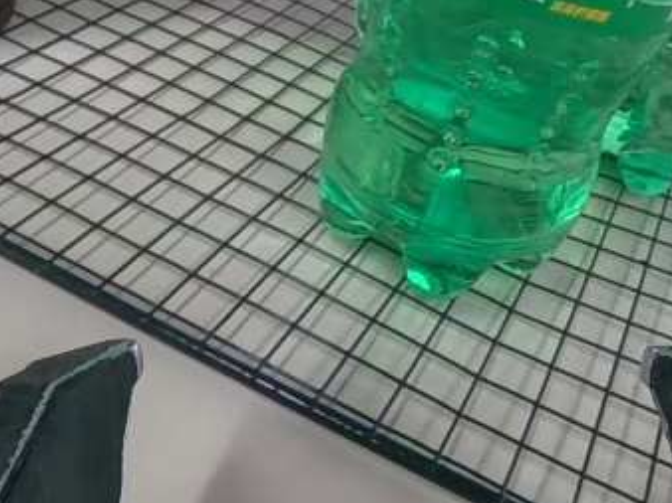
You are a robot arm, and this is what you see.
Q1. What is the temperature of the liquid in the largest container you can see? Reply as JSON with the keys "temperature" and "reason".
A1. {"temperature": null, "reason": "I can't tell the liquid's temperature from a photo."}

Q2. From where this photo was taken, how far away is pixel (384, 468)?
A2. 5.8 inches

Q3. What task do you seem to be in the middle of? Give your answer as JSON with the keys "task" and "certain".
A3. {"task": "possibly reaching to pick up a green bottle from a wire rack, or having just put it down", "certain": false}

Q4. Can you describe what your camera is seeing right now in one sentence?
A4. A clear plastic bottle that looks green stands on a black wire grid over a pale surface, with part of another greenish bottle at the right edge and my two dark gripper fingers at the lower left and right.

